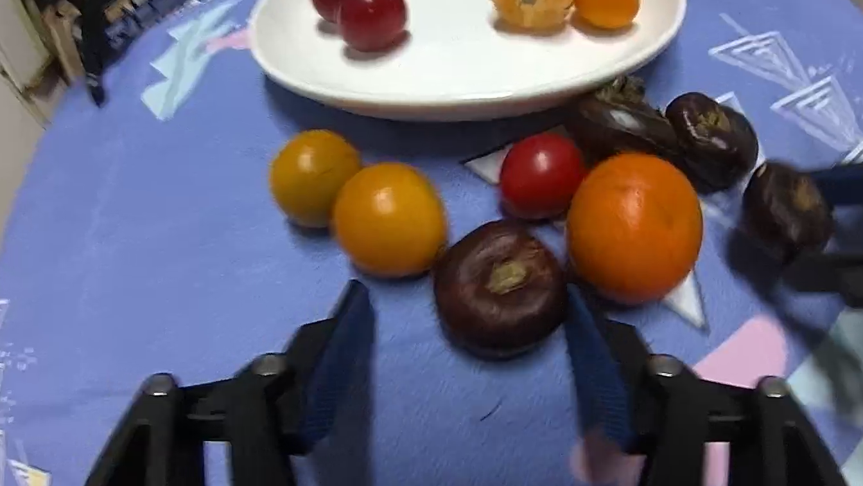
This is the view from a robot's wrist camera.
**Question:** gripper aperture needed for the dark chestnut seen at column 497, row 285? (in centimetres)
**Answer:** 3.8 cm

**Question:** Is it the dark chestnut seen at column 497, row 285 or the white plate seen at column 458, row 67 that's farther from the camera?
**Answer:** the white plate

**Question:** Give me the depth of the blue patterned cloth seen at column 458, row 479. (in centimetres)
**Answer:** 9.3 cm

